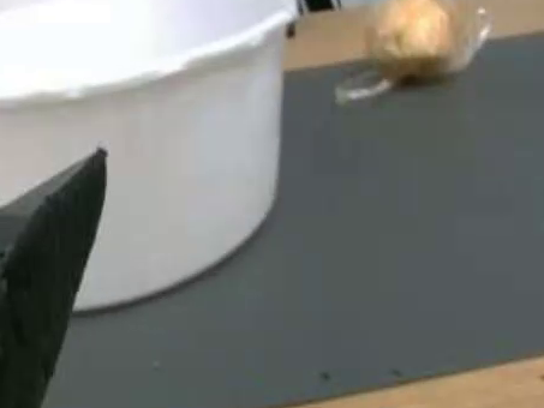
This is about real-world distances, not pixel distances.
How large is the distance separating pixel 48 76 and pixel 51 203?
1.140ft

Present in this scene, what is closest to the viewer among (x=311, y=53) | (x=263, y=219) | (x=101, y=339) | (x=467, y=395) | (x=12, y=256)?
(x=12, y=256)

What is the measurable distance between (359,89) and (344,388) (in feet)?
0.972

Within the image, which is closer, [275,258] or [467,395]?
[467,395]

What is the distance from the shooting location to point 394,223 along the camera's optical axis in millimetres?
324

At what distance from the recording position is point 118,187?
25.7 centimetres

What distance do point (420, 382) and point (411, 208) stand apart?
117 millimetres

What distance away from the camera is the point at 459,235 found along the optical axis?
306 mm

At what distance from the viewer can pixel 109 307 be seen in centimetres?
29.0

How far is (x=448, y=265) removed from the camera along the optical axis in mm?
286

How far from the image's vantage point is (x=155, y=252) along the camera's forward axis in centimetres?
28.0

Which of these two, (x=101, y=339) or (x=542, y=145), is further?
(x=542, y=145)

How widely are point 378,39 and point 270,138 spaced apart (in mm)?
207

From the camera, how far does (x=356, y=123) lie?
0.448 metres

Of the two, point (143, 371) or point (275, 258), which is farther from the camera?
point (275, 258)

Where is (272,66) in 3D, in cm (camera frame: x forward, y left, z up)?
(30.0, 0.0, 5.4)

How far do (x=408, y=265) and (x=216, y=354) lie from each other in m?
0.102

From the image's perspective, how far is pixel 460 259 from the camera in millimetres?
290

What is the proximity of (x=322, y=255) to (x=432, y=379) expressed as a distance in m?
0.090

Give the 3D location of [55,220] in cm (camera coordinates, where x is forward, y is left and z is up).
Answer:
(10.4, 3.8, -0.2)

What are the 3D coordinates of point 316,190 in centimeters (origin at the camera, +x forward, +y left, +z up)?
(36.6, -2.8, 0.7)

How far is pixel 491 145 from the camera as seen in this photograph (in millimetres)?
388

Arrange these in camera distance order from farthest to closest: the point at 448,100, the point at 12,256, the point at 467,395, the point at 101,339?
the point at 448,100, the point at 101,339, the point at 467,395, the point at 12,256
